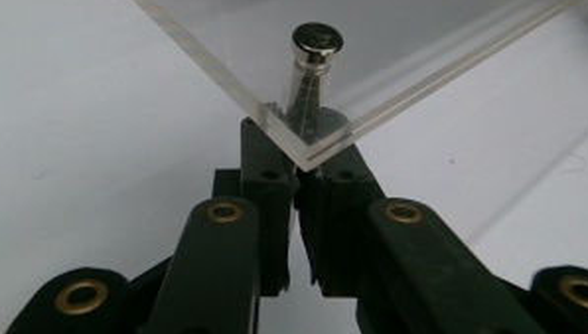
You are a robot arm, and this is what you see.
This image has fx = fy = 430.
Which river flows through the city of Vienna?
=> The Danube flows through Vienna.
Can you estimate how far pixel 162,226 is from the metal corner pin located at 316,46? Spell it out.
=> seven centimetres
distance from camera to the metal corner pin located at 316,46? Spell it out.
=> nine centimetres
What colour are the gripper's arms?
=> Black
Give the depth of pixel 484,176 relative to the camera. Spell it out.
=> sixteen centimetres
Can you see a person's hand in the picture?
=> No, there isn't one.
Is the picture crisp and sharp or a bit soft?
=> A bit soft and grainy
